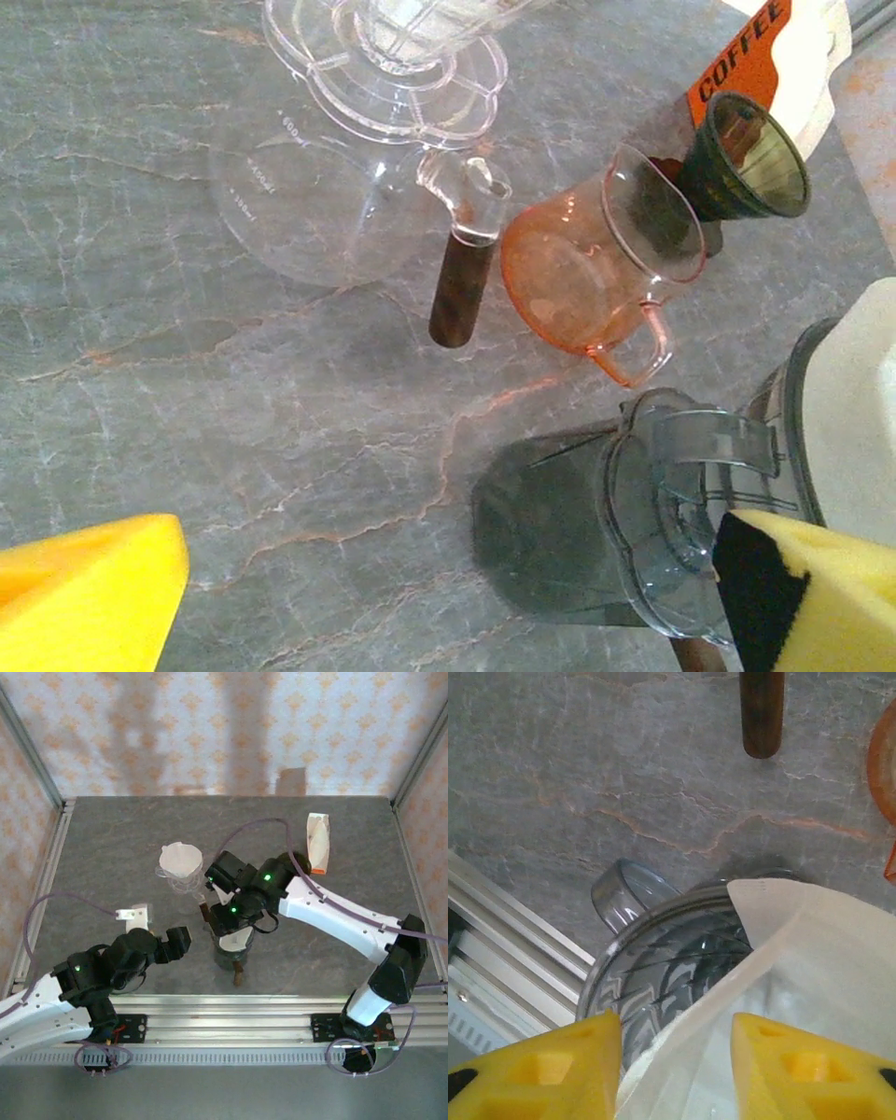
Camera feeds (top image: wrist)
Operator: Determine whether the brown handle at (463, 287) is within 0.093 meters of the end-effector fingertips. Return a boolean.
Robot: False
